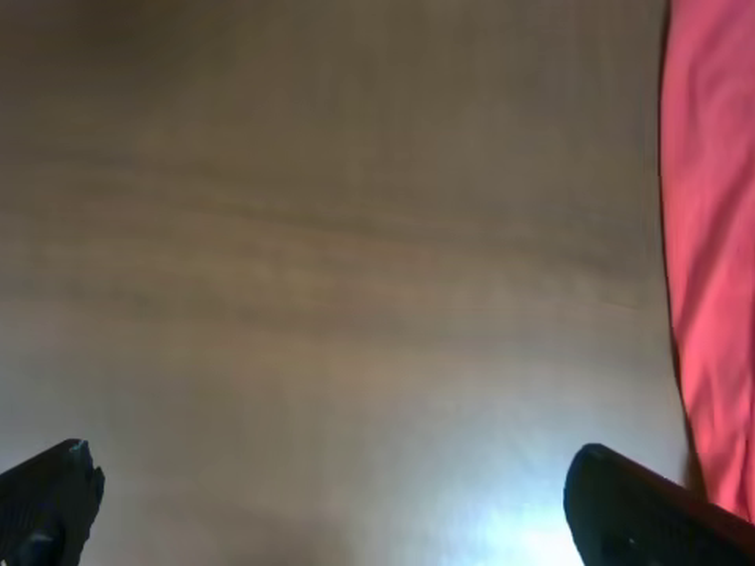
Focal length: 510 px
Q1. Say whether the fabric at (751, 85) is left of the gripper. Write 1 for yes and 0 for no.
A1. 0

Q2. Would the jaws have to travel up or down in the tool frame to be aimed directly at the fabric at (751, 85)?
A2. up

